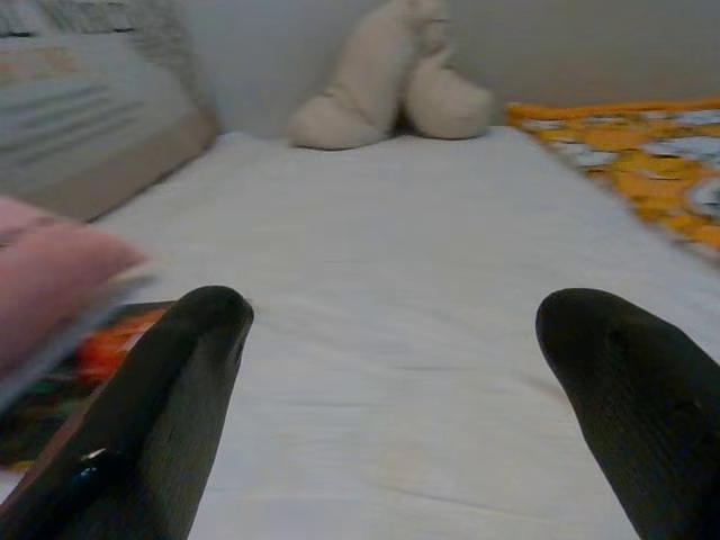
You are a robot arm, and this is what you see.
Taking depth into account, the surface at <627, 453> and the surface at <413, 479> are 22.9 cm apart.
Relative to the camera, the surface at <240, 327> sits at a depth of 9.9 cm.
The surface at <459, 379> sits 35.6 cm from the camera.
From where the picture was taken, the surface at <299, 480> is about 28.6 cm away.
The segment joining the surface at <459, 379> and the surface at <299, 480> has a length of 14.2 cm.
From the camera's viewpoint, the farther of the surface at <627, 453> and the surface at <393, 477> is the surface at <393, 477>.
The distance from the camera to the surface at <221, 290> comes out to 9.9 cm.
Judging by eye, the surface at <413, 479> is 28.2 cm from the camera.
